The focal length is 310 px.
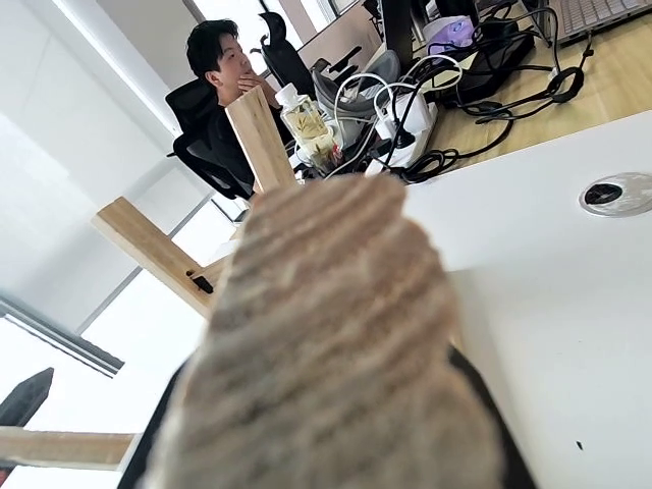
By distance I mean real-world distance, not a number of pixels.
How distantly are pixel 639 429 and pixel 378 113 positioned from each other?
0.548m

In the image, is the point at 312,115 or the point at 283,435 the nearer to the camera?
the point at 283,435

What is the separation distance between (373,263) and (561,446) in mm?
200

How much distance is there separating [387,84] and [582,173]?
15.18 inches

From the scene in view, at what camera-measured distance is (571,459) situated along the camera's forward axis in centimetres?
17.4

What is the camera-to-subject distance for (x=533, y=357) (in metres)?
0.221

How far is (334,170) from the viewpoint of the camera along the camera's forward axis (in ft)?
2.130

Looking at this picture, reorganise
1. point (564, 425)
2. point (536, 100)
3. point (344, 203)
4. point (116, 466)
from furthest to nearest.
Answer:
1. point (536, 100)
2. point (564, 425)
3. point (116, 466)
4. point (344, 203)

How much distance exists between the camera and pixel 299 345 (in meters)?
0.061

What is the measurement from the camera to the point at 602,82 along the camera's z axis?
404 mm

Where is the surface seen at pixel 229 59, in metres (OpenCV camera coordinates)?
(-0.347, -0.736, 1.122)

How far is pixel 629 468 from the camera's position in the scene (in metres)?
0.158

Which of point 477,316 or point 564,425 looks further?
point 477,316

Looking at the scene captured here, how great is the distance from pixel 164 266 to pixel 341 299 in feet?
0.810

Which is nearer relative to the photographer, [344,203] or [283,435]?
[283,435]

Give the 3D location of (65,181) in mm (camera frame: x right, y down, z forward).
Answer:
(-1180, -368, 1403)

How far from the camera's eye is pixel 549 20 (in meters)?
0.592

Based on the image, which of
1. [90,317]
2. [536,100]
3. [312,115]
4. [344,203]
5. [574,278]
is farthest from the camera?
[90,317]

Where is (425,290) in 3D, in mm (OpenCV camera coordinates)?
(23, 6, 70)

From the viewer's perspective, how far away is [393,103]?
1.726 feet

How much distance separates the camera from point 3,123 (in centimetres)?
125.5

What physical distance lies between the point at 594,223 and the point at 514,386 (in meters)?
0.162

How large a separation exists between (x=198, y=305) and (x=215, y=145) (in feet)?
3.760
